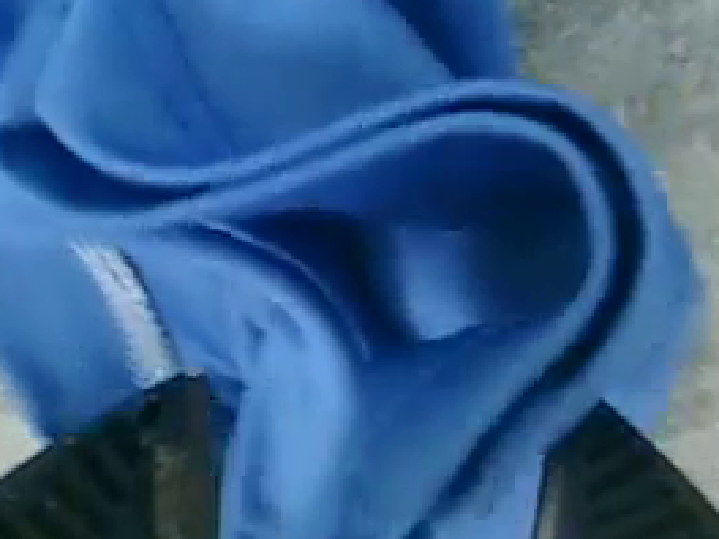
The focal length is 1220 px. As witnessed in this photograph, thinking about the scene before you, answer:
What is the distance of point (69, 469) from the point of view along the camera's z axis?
0.114 metres

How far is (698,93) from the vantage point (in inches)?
6.40

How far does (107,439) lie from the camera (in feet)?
0.390

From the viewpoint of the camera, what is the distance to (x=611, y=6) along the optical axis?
6.13 inches

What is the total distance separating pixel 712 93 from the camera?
0.162 m
